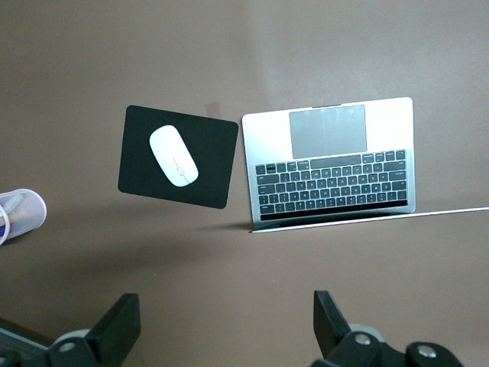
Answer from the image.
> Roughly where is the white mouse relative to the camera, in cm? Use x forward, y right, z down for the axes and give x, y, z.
[52.3, -13.7, -6.7]
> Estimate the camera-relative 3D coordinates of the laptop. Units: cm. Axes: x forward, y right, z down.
[53.7, 15.4, -4.0]
